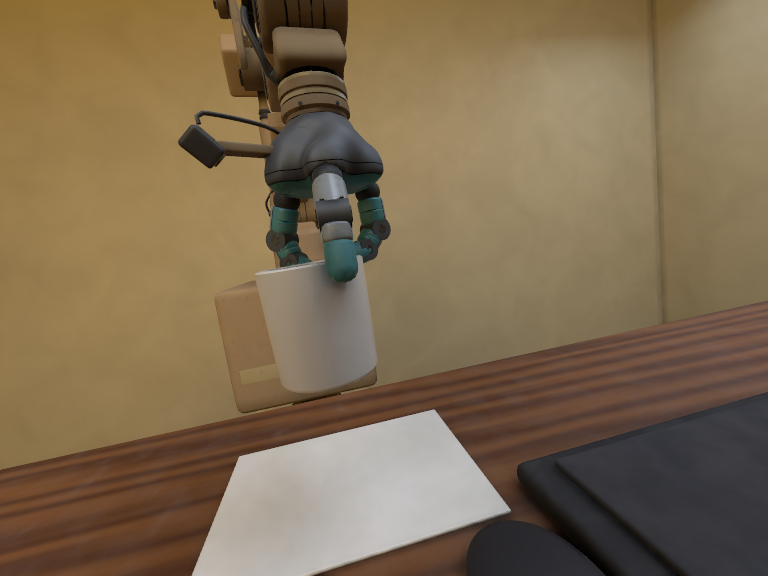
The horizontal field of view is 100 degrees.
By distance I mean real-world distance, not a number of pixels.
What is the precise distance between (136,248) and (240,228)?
0.596m

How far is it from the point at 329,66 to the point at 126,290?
224.2 cm

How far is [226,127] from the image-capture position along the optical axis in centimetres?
195.5

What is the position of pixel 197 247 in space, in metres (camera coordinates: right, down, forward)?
(-1.141, -0.248, 1.984)

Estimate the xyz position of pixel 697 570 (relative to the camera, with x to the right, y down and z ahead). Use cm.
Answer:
(19.3, 17.4, 20.0)

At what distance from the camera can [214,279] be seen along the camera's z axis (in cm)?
202.0

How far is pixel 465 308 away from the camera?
93.35 inches

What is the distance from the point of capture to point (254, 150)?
0.249 meters

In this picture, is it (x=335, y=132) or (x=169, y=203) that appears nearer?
(x=335, y=132)

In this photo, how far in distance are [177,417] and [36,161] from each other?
1.654 meters

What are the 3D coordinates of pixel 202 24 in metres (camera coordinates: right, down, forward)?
(-1.052, -1.528, 1.881)

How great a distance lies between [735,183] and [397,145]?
222.9 cm

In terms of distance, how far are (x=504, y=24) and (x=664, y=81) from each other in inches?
51.86

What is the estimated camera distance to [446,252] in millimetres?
2302

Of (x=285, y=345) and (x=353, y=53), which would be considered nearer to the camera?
(x=285, y=345)

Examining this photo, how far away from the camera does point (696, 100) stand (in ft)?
7.411

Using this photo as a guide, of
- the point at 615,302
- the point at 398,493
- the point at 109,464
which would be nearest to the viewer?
the point at 398,493

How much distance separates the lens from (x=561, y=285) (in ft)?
8.240

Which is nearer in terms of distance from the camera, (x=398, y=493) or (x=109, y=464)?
(x=398, y=493)

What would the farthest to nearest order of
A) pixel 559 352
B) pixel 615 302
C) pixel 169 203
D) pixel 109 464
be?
pixel 615 302 > pixel 169 203 > pixel 559 352 > pixel 109 464

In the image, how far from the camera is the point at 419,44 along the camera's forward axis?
213.2 centimetres

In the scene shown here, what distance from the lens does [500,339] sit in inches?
96.49

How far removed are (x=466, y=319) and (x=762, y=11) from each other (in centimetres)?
248.0
